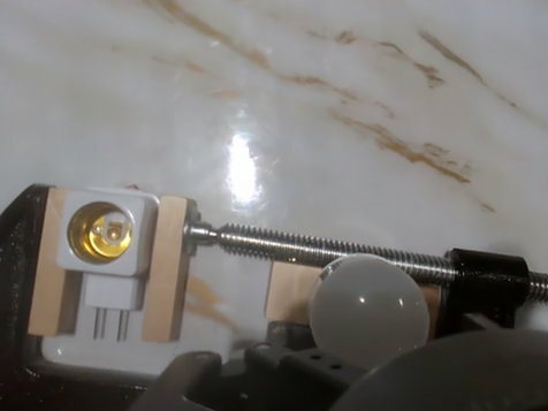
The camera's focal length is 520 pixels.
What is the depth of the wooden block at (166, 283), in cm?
26.7
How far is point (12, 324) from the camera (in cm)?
27.3
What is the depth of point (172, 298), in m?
0.270
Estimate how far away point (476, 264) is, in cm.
27.7
